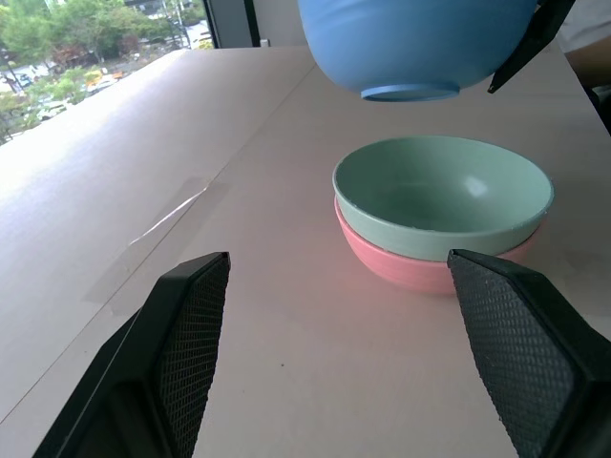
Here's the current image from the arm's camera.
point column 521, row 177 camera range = 25 centimeters
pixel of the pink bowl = column 401, row 270
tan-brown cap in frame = no
